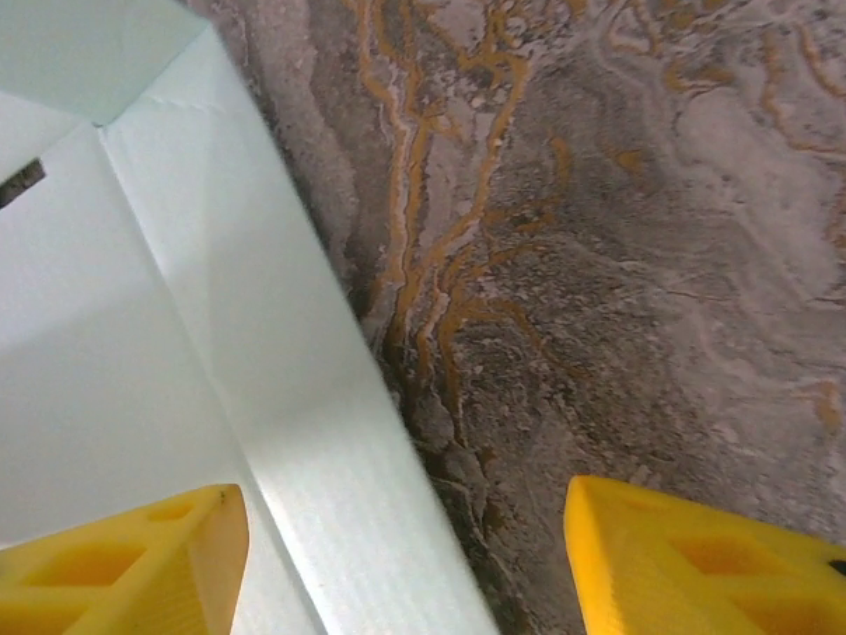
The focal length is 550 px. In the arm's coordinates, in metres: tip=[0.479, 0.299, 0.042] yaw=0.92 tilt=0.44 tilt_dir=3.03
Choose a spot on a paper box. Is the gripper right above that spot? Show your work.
Paper box: at (156, 341)
Where the gripper would land: (427, 466)
Gap right in the image ≈ -0.063 m
Gap up in the image ≈ 0.025 m
Image right, in the arm's axes = (cos(yaw), sin(yaw)) = (cos(0.92), sin(0.92)) = (0.606, 0.796)
Image up, in the arm's axes = (-sin(yaw), cos(yaw)) = (-0.796, 0.606)
Move = gap right · image right + gap up · image up = -0.063 · (0.606, 0.796) + 0.025 · (-0.796, 0.606) = (-0.058, -0.035) m
New position = tip + move = (0.479, 0.299) + (-0.058, -0.035) = (0.421, 0.264) m
Length of the move = √((-0.058)² + (-0.035)²) = 0.068 m
Lined up (within 0.02 m)? 0.068 ≥ 0.02, so no
